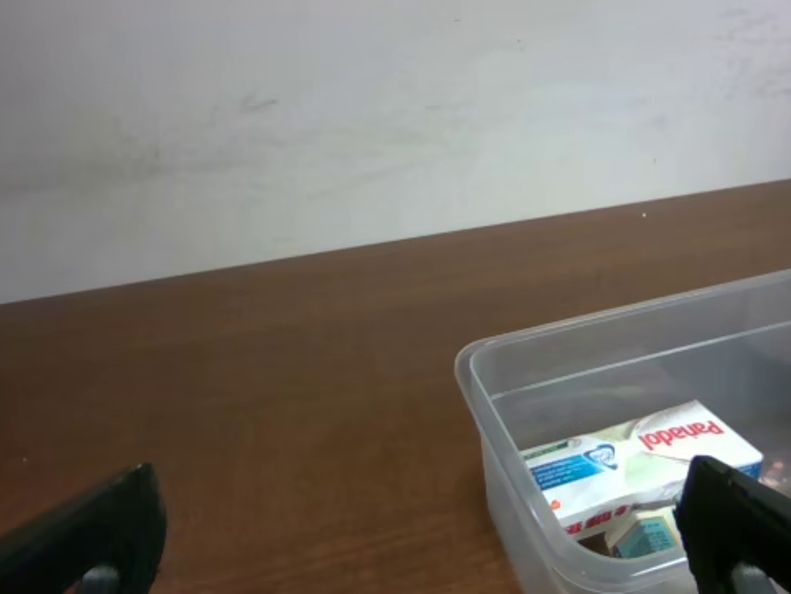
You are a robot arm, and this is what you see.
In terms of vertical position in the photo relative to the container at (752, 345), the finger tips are further down.
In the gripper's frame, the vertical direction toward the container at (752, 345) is down.
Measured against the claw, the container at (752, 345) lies right.
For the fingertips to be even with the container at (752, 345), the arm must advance 0.193 meters.
